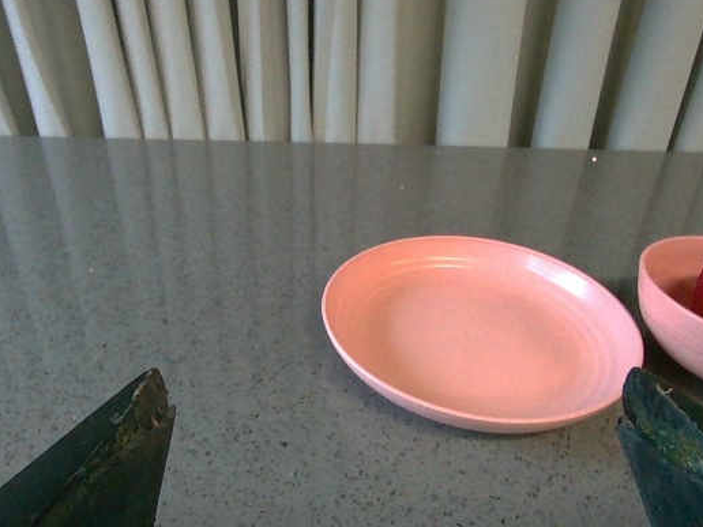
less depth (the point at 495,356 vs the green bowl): no green bowl in this image
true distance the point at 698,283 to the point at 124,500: 15.0 in
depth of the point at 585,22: 25.7 in
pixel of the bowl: 691,331
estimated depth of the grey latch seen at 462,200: not found
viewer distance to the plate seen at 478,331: 14.3 in
